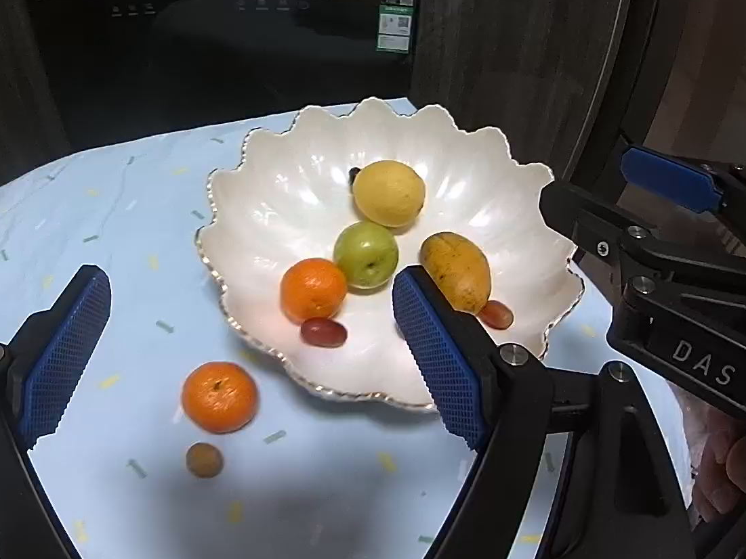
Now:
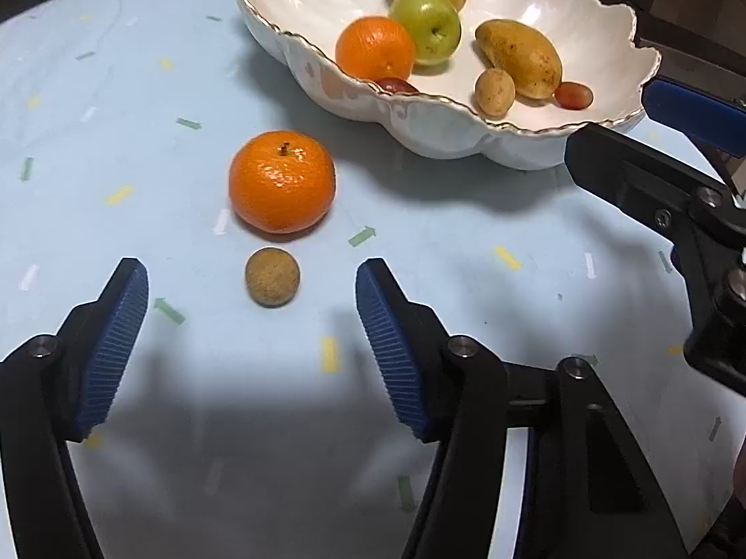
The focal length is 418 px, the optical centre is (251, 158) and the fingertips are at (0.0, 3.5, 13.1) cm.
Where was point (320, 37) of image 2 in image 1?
[282, 249]
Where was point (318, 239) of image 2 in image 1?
[242, 436]
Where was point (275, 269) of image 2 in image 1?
[205, 459]
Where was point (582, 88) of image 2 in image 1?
[504, 311]
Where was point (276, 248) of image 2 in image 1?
[208, 443]
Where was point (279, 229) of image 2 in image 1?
[213, 430]
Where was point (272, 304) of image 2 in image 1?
[203, 476]
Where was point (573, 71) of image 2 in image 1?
[502, 287]
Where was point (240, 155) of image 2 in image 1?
[189, 382]
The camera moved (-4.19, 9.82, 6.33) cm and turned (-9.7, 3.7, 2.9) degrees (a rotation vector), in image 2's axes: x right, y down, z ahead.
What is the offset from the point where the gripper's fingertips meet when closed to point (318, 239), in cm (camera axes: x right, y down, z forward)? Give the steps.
Same point in image 1: (242, 436)
Lens distortion: too large to triangulate
Estimated depth ≈ 18.0 cm
Right of the camera ≈ 3.0 cm
Down from the camera ≈ 3.6 cm
Offset = (right, down, depth) - fingertips = (3.0, 3.6, 18.0) - (0.0, 3.5, 13.1) = (3.0, 0.1, 4.9) cm
Between the fingers? no
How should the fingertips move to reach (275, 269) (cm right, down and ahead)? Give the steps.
Same point in image 1: (205, 459)
Lens distortion: too large to triangulate
Estimated depth ≈ 15.3 cm
Right of the camera = (x - centre x) × depth / focal length = (275 - 251) × 15.3 / 418 = 0.9 cm
Down from the camera = (y - centre y) × depth / focal length = (269 - 158) × 15.3 / 418 = 4.1 cm
Offset = (right, down, depth) - fingertips = (0.9, 4.1, 15.3) - (0.0, 3.5, 13.1) = (0.9, 0.6, 2.2) cm
Between the fingers? no
